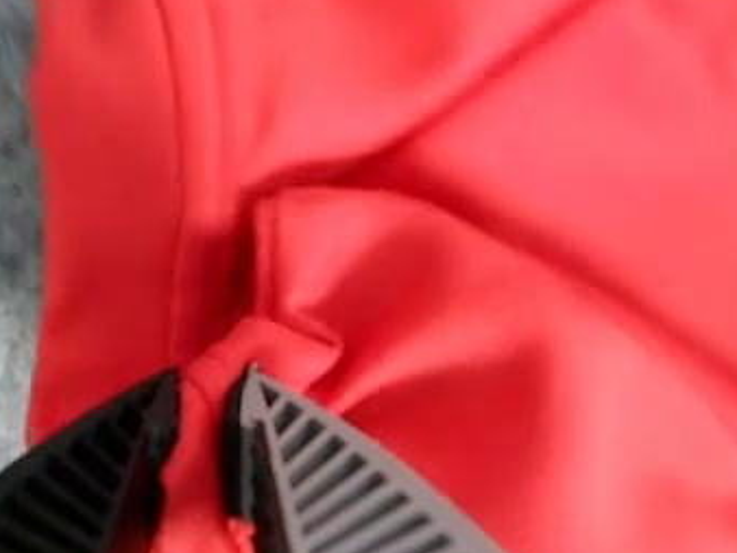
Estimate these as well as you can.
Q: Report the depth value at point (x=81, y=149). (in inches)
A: 5.5 in.
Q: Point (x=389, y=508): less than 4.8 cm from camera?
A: No.
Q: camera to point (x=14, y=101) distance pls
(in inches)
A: 5.9 in.
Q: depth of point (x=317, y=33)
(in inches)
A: 5.6 in.
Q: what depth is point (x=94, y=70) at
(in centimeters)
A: 13.8 cm.
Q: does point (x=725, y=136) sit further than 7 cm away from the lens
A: Yes.
